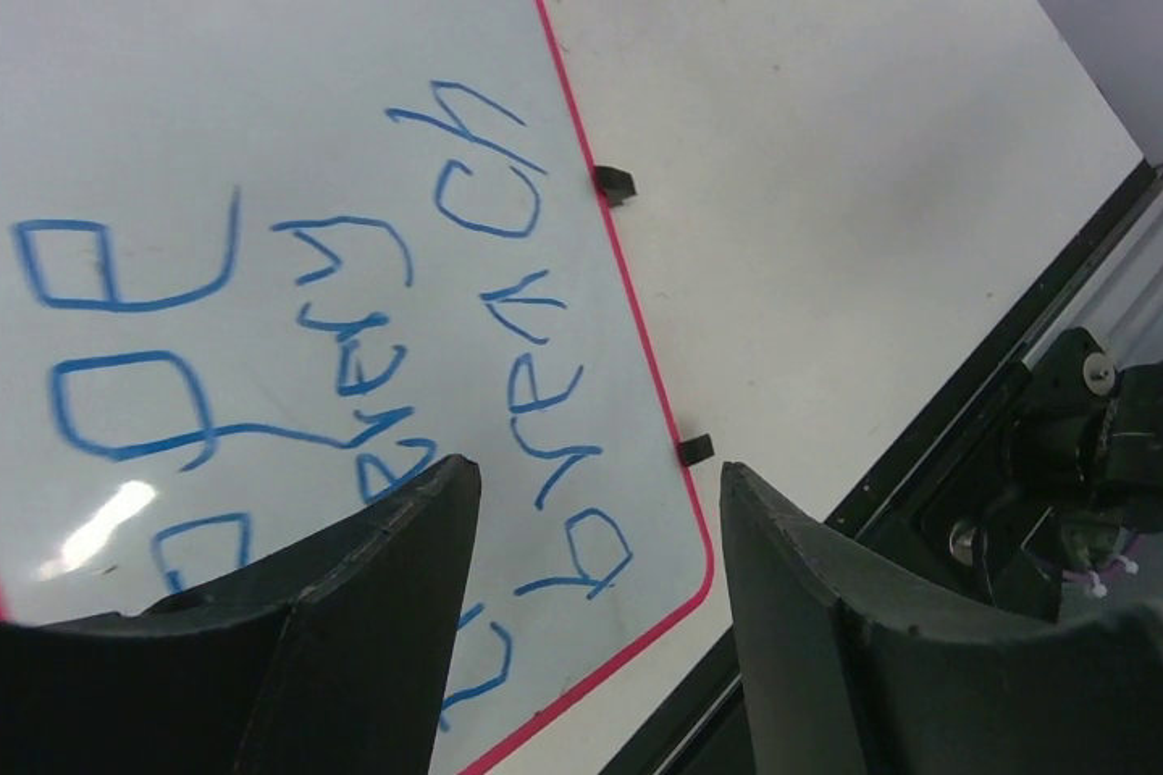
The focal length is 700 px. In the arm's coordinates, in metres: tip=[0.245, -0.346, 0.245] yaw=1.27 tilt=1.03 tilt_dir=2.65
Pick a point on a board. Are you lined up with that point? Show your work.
Board: pixel (286, 294)
Going straight down, the gripper lands at: (476, 475)
Offset right in the image ≈ -0.091 m
Offset up in the image ≈ 0.080 m
Image right, in the arm's axes = (cos(yaw), sin(yaw)) = (cos(1.27), sin(1.27)) = (0.296, 0.955)
Image up, in the arm's axes = (-sin(yaw), cos(yaw)) = (-0.955, 0.296)
Move = offset right * image right + offset up * image up = -0.091 * (0.296, 0.955) + 0.080 * (-0.955, 0.296) = (-0.103, -0.063) m
Target = tip + move = (0.245, -0.346) + (-0.103, -0.063) = (0.142, -0.409) m
Length of the move = sqrt((-0.103)^2 + (-0.063)^2) = 0.121 m
Lined up (within 0.02 m)? 0.121 >= 0.02, so no
